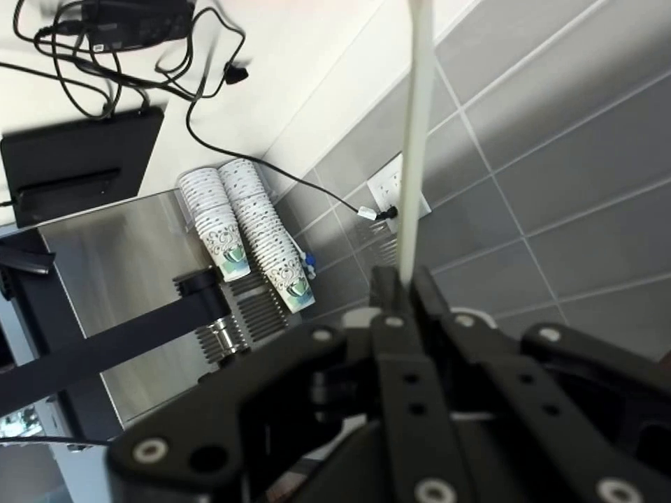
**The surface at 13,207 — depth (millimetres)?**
811

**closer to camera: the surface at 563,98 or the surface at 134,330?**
surface at 134,330

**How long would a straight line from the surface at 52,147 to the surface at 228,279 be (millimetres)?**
482

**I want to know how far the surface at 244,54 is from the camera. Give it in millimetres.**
737

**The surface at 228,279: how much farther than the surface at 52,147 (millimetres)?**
401

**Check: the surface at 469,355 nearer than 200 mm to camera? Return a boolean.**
true

